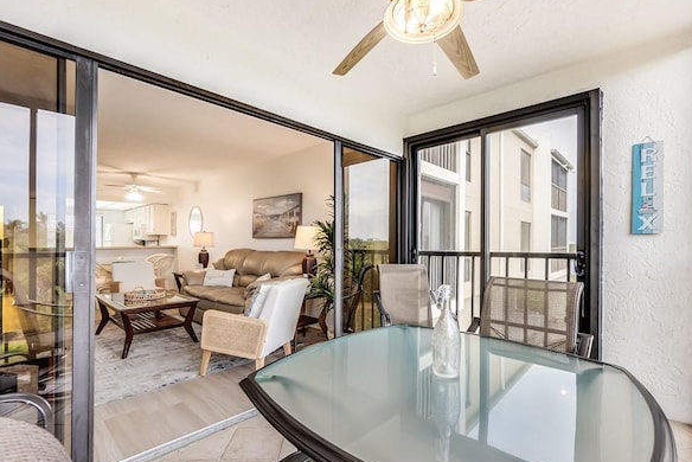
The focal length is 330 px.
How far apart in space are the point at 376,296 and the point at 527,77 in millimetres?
2214

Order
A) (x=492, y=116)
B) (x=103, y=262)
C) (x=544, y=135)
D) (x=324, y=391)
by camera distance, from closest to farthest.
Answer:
(x=324, y=391), (x=492, y=116), (x=544, y=135), (x=103, y=262)

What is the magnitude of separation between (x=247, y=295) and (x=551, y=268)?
10.8 feet

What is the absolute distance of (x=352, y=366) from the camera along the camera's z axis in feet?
4.45

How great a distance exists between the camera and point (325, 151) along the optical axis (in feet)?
15.6

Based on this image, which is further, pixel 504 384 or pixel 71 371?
pixel 71 371

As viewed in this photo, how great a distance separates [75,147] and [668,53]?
3.58 m

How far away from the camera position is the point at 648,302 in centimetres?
216

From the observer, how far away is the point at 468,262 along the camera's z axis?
14.3 ft

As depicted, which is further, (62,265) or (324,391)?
(62,265)

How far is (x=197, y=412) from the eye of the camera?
221 centimetres

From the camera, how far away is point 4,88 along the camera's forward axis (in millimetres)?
1532

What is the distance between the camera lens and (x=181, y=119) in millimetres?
3872

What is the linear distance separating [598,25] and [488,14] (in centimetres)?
75

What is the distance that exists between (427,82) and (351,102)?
2.36 feet

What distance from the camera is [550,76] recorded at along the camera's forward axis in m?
2.63

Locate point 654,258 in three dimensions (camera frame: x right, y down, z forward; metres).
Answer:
(2.08, 0.19, 2.15)

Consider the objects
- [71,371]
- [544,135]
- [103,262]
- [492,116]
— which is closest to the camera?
[71,371]

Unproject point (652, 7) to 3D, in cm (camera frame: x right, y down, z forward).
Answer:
(178, -129, 189)

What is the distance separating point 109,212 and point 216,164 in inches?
238

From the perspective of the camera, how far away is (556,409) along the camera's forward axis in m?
1.01

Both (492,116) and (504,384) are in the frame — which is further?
(492,116)

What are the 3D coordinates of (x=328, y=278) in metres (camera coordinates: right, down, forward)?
(-0.20, 0.58, 3.86)
